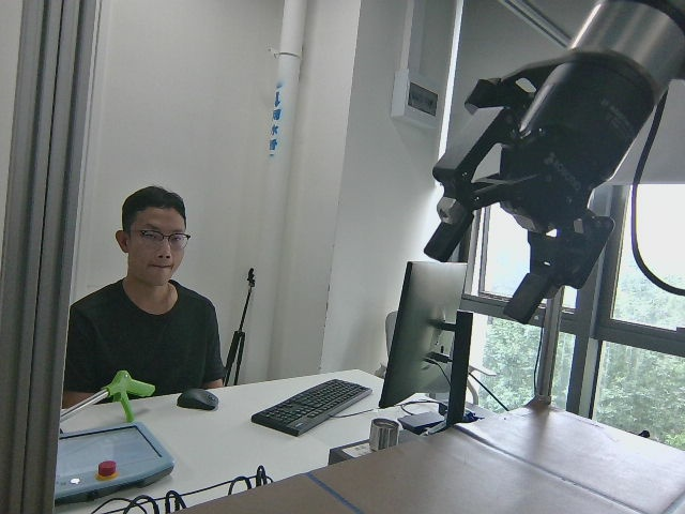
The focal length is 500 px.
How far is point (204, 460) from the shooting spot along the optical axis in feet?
3.317

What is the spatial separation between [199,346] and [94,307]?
1.031 ft

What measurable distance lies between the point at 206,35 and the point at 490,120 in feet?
8.687

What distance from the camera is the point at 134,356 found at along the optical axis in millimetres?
1362

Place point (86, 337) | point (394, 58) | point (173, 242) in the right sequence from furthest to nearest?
point (394, 58), point (173, 242), point (86, 337)

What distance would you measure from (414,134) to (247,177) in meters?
0.976

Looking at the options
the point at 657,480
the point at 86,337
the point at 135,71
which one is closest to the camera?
the point at 657,480

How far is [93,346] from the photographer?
1.307 m

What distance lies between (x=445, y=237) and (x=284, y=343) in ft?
7.895

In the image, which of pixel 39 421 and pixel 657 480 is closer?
pixel 39 421

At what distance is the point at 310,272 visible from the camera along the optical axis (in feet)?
8.411

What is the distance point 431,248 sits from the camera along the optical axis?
1.141ft

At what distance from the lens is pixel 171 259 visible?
1412 millimetres

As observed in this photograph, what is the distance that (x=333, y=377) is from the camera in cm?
170.8

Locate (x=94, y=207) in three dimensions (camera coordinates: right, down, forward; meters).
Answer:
(-1.166, -0.248, 2.338)

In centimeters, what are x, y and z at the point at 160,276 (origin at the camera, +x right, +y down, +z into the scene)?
(-52.0, 4.8, 141.5)

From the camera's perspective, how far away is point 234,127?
2.764 metres

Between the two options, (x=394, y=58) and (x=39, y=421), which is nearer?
(x=39, y=421)

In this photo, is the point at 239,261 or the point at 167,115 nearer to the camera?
the point at 167,115

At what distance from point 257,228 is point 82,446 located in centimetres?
202.9

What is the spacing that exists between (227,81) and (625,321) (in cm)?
242.6

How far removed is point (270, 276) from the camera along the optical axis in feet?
8.965

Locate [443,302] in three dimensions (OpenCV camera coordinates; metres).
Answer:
(0.259, 0.110, 1.281)
